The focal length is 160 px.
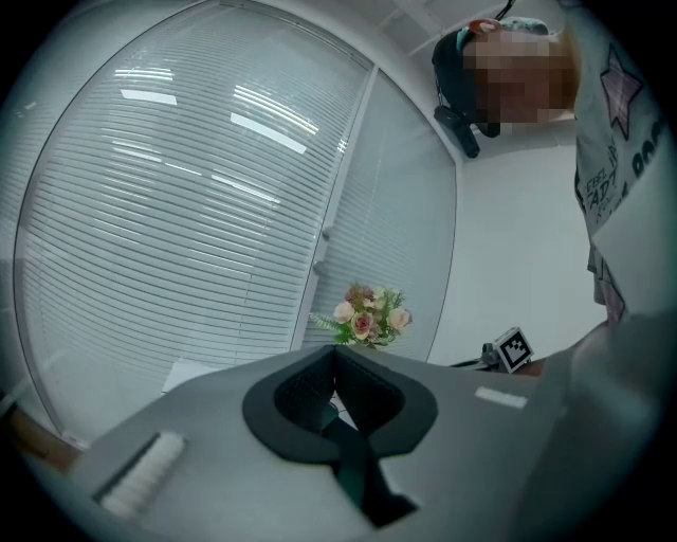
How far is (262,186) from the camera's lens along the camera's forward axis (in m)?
0.39

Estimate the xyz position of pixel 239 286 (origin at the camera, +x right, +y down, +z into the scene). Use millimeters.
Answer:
(-254, 46, 382)

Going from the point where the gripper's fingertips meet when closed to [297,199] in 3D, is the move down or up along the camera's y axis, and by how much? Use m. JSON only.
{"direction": "up", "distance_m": 0.260}

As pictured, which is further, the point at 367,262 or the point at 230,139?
the point at 367,262

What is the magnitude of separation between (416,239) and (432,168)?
1.893ft

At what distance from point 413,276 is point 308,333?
60.5 centimetres

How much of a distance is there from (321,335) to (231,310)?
294 mm

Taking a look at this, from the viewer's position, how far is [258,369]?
0.217 ft

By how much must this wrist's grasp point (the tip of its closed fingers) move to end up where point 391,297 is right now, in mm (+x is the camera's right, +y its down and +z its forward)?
(100, 3, 187)

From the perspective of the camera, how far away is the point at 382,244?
0.65 m

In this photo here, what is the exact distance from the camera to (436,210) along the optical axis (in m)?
0.91

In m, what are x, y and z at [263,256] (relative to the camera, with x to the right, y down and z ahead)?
(-0.196, -0.033, 0.411)

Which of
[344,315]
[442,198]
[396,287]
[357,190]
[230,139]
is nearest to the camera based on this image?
[344,315]

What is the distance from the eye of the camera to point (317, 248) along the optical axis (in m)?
0.47

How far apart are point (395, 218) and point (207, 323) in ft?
2.58

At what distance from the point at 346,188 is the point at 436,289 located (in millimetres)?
892

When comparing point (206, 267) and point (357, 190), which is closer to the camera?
point (206, 267)

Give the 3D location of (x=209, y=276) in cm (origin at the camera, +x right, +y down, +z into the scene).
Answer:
(-31.7, 2.0, 34.0)

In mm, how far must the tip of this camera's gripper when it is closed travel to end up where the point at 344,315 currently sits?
176

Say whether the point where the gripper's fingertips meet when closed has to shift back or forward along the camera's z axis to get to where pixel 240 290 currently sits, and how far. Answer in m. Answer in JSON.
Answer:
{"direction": "forward", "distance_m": 0.275}

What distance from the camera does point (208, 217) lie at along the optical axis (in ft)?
1.07

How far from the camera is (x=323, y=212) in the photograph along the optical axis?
0.49 m

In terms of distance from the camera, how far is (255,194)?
1.249 feet

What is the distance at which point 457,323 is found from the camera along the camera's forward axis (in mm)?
1059

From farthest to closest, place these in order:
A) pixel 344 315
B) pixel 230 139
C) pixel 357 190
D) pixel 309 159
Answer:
pixel 357 190 → pixel 309 159 → pixel 230 139 → pixel 344 315

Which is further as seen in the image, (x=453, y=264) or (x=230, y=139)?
(x=453, y=264)

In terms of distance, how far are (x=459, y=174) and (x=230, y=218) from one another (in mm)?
1900
